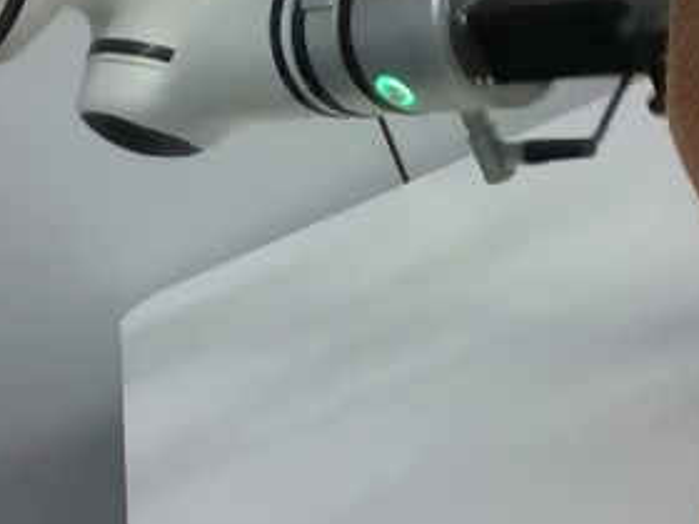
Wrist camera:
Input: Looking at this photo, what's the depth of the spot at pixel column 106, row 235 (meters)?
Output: ~0.876 m
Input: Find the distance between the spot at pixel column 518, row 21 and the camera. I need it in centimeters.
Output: ~46.9 cm
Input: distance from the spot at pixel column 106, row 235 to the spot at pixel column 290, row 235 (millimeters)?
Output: ~108 mm
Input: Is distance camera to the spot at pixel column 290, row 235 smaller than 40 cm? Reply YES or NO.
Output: NO
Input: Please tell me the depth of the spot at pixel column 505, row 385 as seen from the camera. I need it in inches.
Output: ~23.0 in
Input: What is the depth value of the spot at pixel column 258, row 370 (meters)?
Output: ~0.700 m
